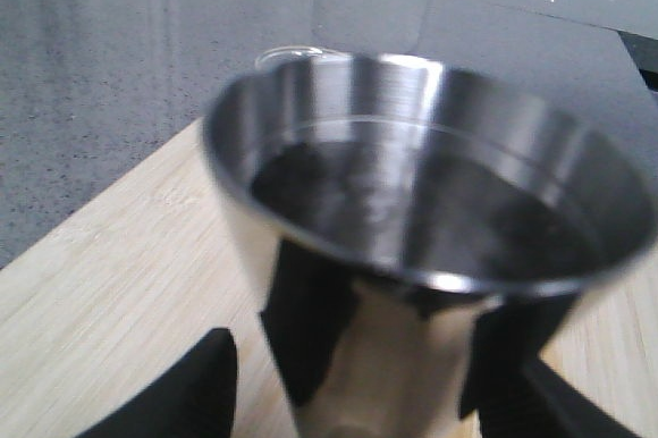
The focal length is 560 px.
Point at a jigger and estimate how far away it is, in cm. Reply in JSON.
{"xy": [437, 212], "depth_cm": 9.8}
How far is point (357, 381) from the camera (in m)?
0.068
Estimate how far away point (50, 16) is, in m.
0.429
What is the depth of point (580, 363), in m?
0.197
